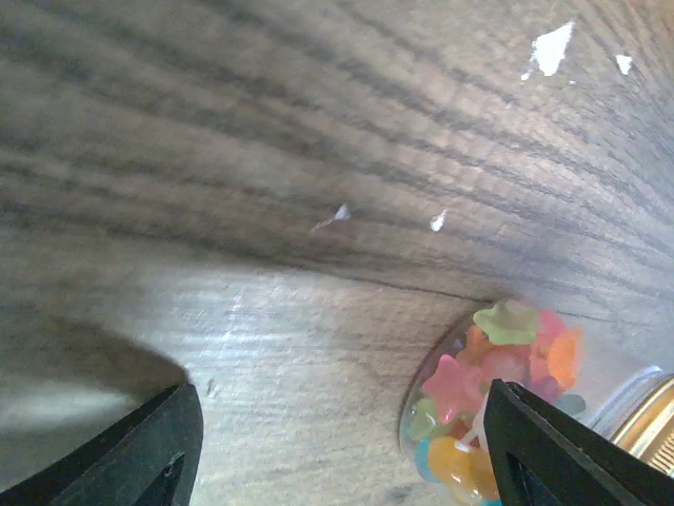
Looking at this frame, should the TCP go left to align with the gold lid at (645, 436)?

no

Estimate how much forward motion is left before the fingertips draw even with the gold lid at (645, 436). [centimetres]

Estimated 0.9 centimetres.

